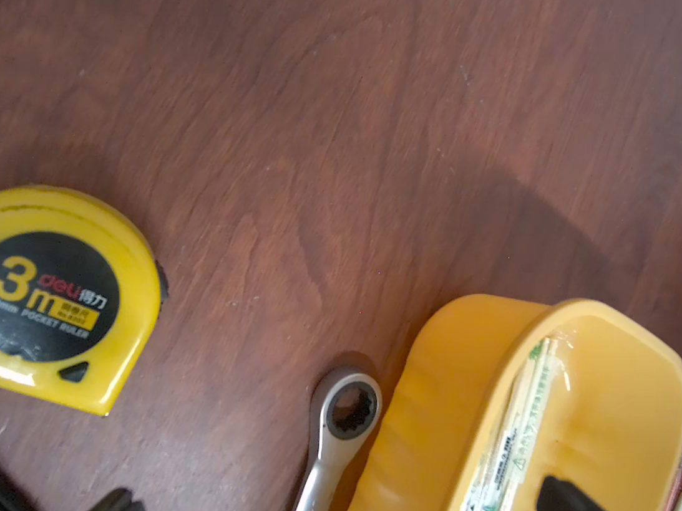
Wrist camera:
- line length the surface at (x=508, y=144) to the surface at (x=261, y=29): 13.7 centimetres.
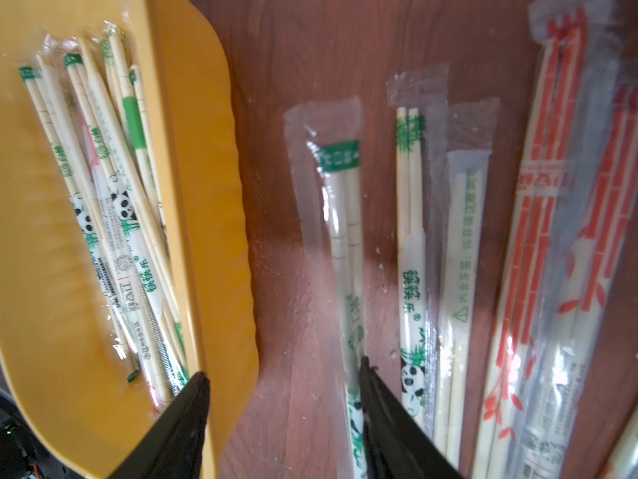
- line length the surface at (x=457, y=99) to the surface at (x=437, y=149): 1.7 centimetres.
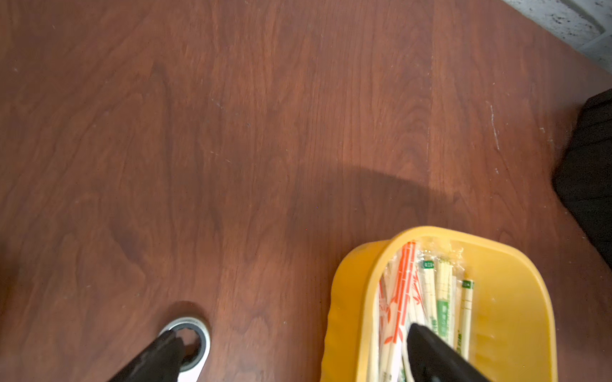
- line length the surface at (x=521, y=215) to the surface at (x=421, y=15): 24.6 centimetres.
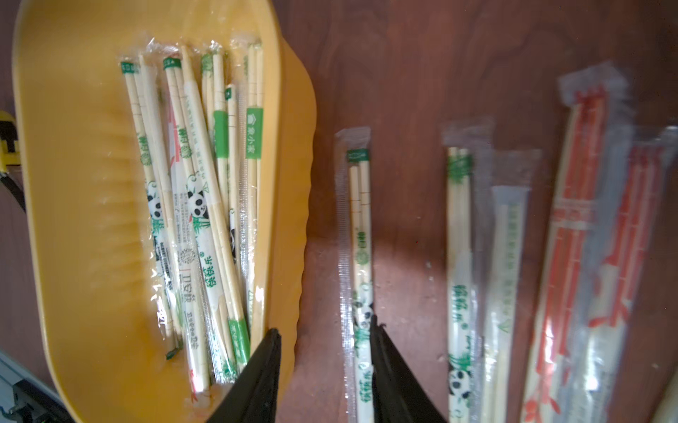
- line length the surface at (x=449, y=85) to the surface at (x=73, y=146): 23.5 centimetres.
